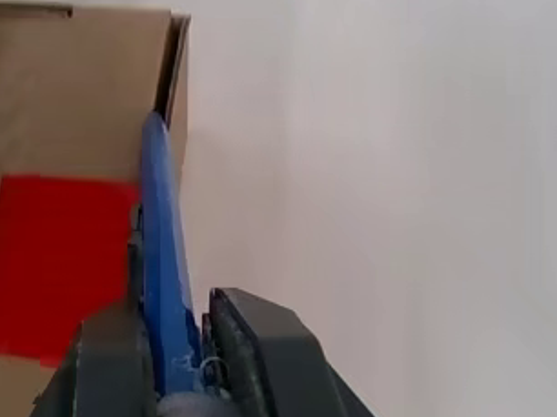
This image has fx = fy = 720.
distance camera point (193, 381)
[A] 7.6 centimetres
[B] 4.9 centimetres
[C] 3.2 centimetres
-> A
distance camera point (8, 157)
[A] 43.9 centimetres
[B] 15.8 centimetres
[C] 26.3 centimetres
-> B
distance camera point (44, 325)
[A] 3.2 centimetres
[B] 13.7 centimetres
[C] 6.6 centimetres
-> B
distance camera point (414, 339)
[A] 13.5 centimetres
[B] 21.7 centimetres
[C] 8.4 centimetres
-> B
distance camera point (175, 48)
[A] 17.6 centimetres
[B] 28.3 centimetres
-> A
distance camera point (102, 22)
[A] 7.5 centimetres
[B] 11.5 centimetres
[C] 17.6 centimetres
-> C
